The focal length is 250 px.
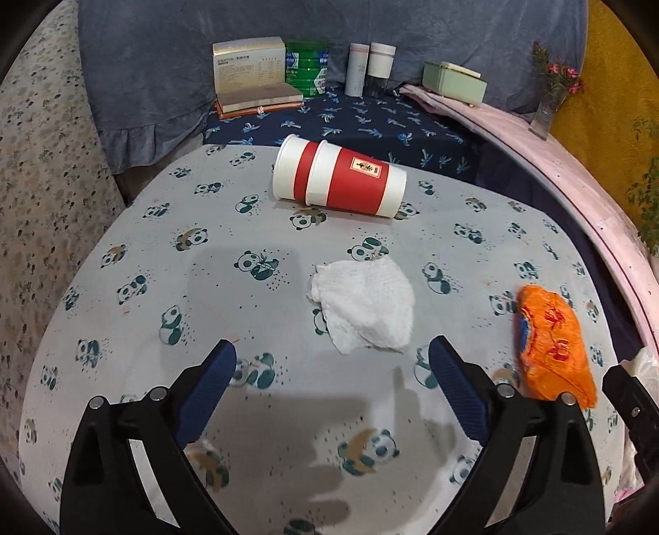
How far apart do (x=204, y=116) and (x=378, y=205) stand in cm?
65.5

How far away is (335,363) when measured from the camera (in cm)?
15.4

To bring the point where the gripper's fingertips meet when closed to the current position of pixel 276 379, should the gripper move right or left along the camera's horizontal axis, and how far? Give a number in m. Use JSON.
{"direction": "left", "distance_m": 0.033}

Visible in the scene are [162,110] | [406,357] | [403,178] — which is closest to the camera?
[406,357]

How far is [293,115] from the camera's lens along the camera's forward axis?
19.90 inches

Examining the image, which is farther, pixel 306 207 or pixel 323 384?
pixel 306 207

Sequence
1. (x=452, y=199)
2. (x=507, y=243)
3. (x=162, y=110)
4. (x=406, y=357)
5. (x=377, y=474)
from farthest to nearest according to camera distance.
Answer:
(x=162, y=110), (x=452, y=199), (x=507, y=243), (x=406, y=357), (x=377, y=474)

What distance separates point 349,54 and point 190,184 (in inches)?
26.80

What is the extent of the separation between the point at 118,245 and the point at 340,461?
0.944ft

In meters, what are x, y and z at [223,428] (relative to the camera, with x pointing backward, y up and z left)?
(-0.119, -0.097, 0.064)

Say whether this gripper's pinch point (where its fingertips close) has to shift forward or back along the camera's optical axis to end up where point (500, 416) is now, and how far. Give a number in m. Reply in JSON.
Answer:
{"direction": "back", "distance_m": 0.076}

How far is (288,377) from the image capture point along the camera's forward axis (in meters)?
0.146

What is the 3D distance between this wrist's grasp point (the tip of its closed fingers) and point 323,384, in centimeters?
4.0

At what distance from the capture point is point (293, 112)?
1.713 ft

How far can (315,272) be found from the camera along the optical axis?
0.656ft

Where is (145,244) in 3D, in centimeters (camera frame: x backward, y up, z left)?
(-20.8, 2.3, 18.9)

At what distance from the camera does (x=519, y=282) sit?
208 mm

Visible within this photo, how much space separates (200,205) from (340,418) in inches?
9.79

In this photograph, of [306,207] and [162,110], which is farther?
[162,110]

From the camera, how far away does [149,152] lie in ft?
1.754

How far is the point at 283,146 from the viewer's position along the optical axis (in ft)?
0.676

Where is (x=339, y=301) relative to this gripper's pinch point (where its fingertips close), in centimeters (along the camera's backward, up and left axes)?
(-4.1, 1.2, -0.6)

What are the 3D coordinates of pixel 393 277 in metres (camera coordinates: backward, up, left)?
(-0.188, -0.008, -0.048)

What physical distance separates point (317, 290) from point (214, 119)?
554 mm

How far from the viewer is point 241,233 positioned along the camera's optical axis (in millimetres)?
223

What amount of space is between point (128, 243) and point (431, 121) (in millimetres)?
768

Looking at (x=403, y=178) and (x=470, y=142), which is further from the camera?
(x=470, y=142)
